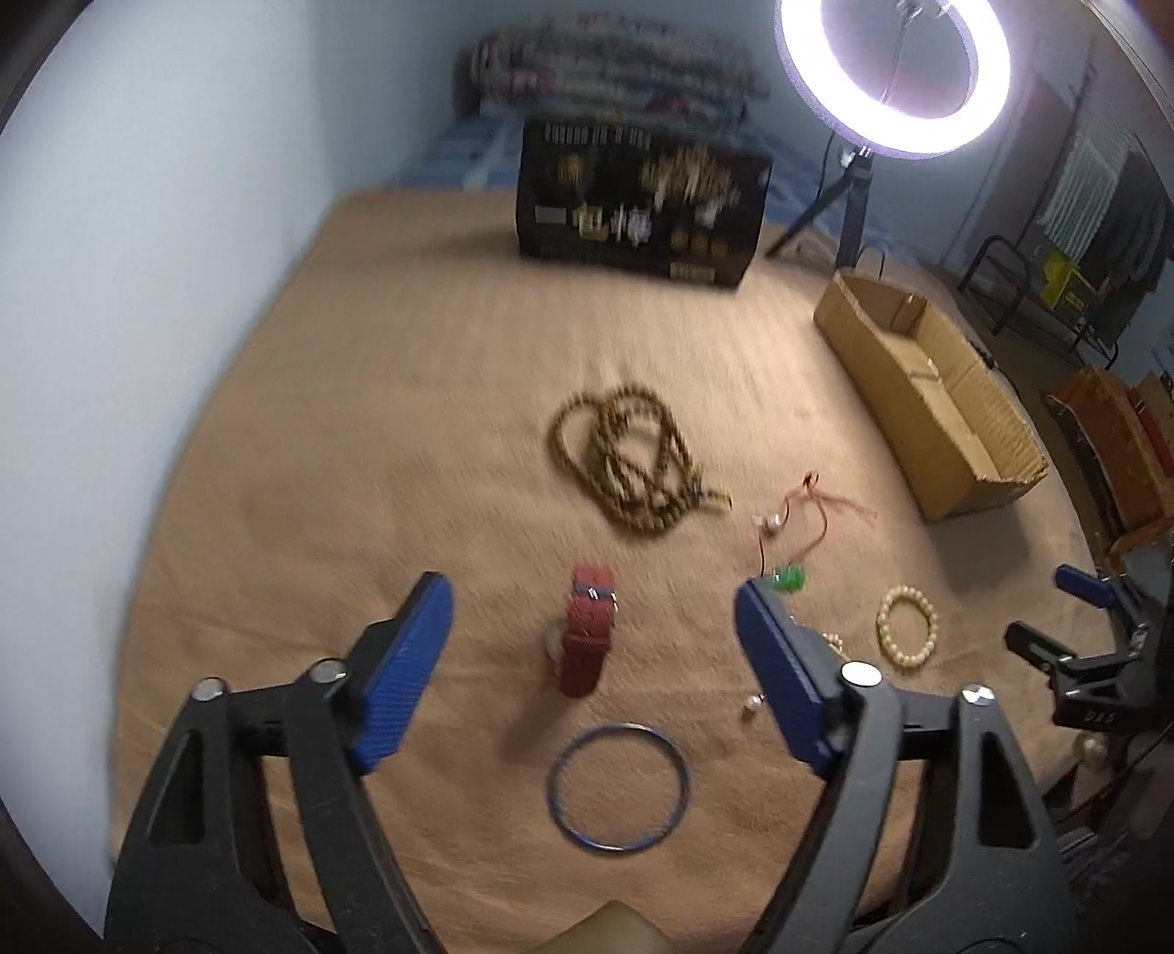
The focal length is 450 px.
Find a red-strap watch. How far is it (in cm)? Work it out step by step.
Position in the image: (588, 632)
Edge pixels: (564, 628), (612, 637)
Span in pixels = sqrt((612 - 564)^2 + (637 - 628)^2) = 49 px
Real span: about 2.0 cm
Depth = focal length * real span / span in pixels = 450 * 2.0 / 49 = 18.4 cm
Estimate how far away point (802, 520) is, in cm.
27.4
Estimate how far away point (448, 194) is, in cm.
49.6
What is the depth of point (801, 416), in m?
0.330
